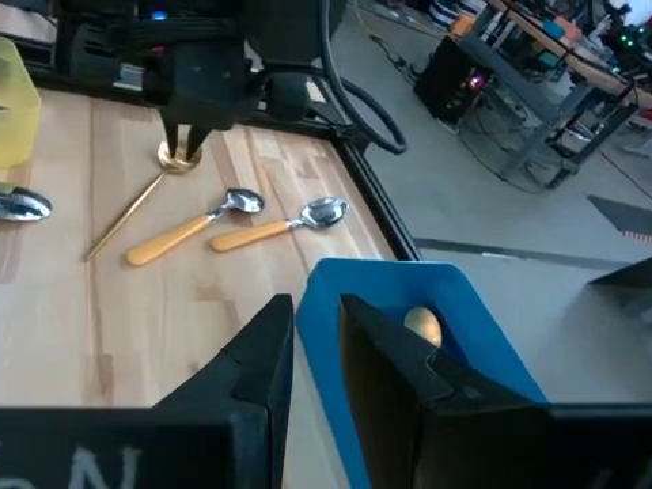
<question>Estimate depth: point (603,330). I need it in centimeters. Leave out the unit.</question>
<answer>245.8</answer>
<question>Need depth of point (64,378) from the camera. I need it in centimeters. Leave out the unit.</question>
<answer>28.9</answer>
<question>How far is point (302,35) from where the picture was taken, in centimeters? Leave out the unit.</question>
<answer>25.9</answer>
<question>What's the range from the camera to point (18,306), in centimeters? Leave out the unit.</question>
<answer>30.6</answer>
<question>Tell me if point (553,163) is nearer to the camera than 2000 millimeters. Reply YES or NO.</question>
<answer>NO</answer>
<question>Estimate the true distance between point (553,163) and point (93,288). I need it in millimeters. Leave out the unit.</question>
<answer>3690</answer>
